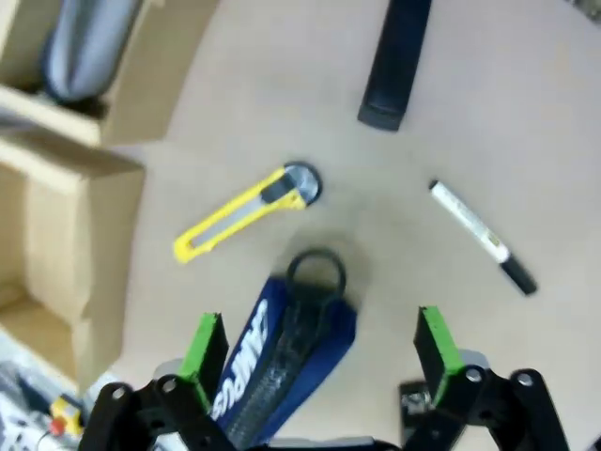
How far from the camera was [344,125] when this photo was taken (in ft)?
0.836

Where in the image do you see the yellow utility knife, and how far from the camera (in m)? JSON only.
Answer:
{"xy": [246, 211], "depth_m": 0.281}

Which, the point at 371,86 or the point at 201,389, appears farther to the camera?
the point at 371,86

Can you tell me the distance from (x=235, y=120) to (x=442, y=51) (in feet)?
0.584

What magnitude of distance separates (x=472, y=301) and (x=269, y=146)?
219mm

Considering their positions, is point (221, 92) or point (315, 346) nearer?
point (315, 346)

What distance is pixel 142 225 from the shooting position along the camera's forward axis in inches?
12.11

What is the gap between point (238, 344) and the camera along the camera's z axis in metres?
0.313

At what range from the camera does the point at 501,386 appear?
0.279 feet

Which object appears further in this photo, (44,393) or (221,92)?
(44,393)

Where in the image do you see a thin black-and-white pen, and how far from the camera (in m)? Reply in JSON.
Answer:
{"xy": [479, 236], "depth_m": 0.254}

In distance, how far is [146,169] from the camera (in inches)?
11.52

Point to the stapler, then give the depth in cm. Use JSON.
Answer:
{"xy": [394, 70], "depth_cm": 19.7}

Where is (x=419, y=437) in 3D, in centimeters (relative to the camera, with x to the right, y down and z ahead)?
(2.8, 4.9, 6.8)

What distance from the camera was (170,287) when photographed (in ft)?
1.050

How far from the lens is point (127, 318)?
34.4 centimetres

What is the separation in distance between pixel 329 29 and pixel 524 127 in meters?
0.177

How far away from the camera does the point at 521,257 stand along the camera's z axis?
25.3 cm

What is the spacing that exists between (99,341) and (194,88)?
0.266 m

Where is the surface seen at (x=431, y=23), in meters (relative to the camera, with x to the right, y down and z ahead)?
(0.103, -0.166, 0.221)
